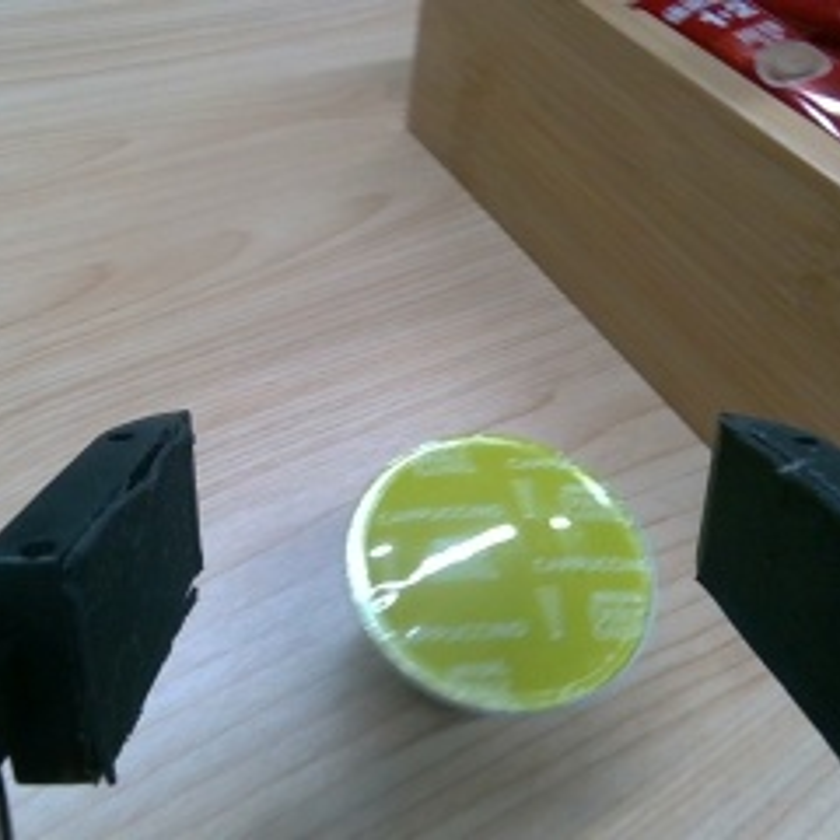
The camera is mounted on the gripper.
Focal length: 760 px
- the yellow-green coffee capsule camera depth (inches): 5.0
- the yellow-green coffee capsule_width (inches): 2.0
